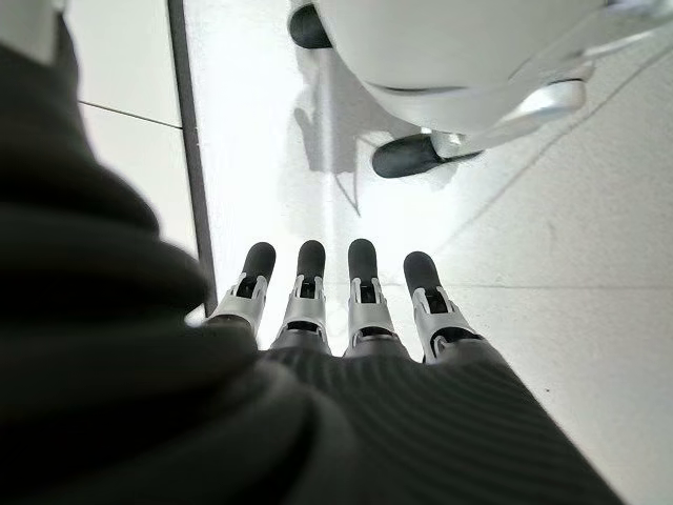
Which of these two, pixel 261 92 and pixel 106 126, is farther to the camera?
pixel 261 92

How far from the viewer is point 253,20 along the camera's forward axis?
0.499 metres

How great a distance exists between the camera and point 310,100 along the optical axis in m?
0.513

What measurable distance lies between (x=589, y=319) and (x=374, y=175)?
1.377ft

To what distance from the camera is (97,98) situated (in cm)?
33.3

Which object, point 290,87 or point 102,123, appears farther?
point 290,87

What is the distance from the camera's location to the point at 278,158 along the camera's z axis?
543 millimetres

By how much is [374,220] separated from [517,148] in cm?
23.7

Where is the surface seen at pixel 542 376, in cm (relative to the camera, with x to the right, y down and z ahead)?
(40.4, 20.7, 53.6)

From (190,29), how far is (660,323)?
898 mm

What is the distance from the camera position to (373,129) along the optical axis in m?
0.507

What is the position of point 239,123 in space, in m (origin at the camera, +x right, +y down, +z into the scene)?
(-0.122, -0.231, 0.540)

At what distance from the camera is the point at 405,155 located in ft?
1.531

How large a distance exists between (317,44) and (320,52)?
15 millimetres

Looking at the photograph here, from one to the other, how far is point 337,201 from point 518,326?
377mm

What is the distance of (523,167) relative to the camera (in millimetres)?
475

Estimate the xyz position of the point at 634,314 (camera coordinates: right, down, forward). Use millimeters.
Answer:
(516, 91, 481)

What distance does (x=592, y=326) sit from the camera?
0.501 m

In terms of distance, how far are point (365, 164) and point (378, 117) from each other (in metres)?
0.075

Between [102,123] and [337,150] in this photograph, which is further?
[337,150]

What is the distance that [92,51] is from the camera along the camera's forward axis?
0.327m
